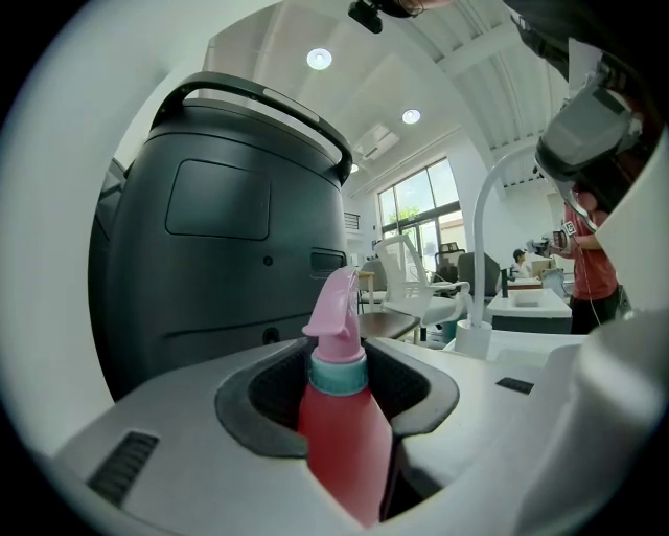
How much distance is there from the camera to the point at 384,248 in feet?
3.588

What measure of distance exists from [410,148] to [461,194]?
2254 mm

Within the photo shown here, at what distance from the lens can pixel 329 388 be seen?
0.265 feet

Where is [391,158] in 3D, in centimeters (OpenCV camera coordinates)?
(201.8, -387.7, 486.2)

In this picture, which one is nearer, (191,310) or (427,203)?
(191,310)

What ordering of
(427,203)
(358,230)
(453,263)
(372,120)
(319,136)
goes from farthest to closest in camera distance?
(358,230)
(427,203)
(372,120)
(453,263)
(319,136)

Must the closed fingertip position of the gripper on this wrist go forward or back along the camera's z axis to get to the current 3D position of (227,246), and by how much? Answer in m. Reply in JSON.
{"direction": "forward", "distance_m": 0.094}

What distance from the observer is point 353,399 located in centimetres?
7.9

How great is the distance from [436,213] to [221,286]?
5.779 metres

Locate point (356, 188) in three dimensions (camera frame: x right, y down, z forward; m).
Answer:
(0.940, -3.365, 6.427)

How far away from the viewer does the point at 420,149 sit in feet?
12.876

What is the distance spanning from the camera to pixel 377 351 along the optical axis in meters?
0.088

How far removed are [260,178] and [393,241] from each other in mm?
873

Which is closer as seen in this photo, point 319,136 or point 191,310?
point 191,310

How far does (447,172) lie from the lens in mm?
3952

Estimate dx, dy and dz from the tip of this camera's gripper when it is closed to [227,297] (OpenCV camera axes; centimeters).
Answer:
(-16.3, -0.8, 8.8)

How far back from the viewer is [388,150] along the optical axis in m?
4.880

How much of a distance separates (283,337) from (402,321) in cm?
68.6

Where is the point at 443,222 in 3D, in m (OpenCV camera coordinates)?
(3.463, -1.402, 4.377)

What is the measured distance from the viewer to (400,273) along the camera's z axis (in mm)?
1014

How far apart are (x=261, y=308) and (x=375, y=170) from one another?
676.1 cm

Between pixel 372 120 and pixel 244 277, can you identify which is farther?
pixel 372 120

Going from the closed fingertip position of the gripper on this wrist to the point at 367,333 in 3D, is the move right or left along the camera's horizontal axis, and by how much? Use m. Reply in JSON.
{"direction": "right", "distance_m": 0.134}

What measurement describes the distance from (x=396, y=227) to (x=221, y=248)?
21.017 ft

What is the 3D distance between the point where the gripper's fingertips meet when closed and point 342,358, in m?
0.027

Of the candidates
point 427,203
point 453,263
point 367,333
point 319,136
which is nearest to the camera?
point 319,136

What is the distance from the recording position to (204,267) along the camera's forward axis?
0.592 ft
